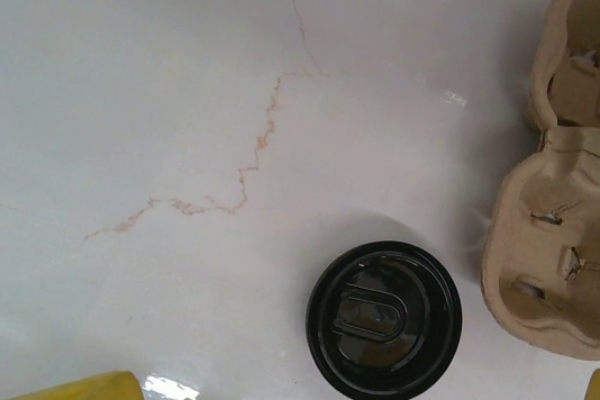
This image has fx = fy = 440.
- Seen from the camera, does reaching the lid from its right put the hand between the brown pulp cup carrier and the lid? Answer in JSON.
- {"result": "yes"}
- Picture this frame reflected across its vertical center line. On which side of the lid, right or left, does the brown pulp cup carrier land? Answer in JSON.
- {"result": "left"}
